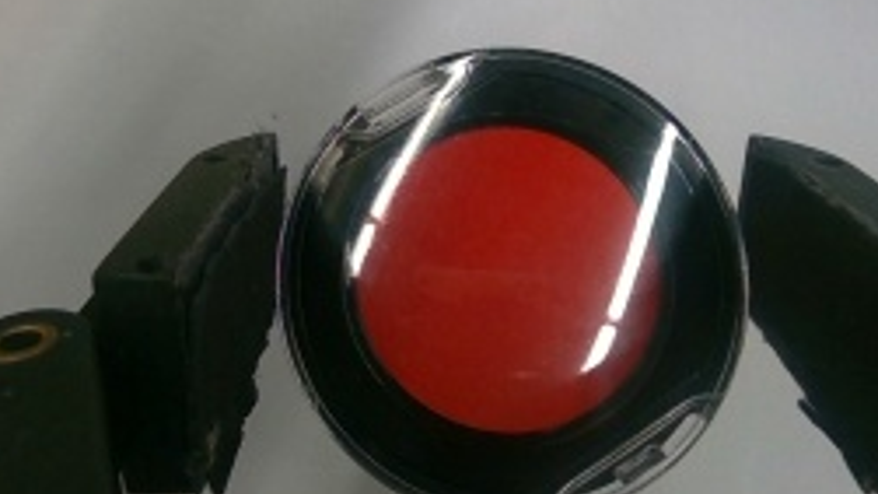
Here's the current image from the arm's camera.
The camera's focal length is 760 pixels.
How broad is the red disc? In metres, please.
0.033
